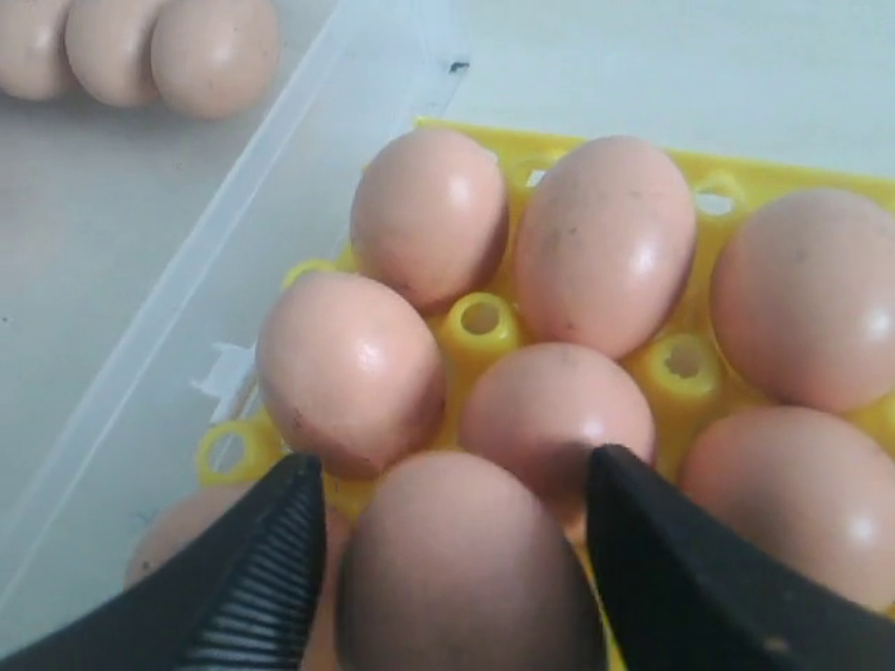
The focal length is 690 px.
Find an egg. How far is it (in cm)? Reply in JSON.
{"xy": [464, 579], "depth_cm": 9.4}
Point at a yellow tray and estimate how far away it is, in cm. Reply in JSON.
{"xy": [681, 373], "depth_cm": 15.5}
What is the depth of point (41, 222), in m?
0.273
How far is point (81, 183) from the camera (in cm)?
28.1
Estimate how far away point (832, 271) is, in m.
0.134
